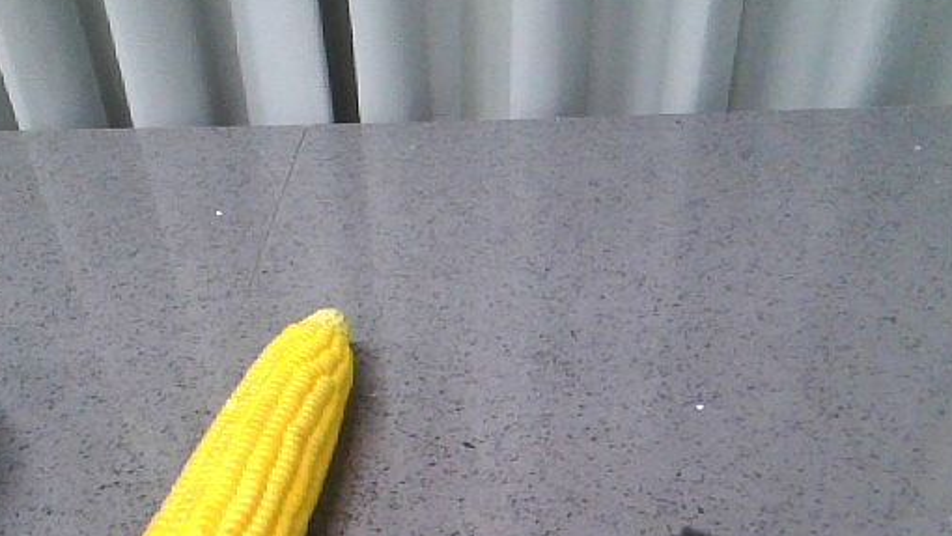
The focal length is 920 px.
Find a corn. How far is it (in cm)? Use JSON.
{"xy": [230, 525], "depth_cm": 30.5}
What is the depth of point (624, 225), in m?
0.546
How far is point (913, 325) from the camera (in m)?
0.452
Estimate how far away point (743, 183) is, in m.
0.581
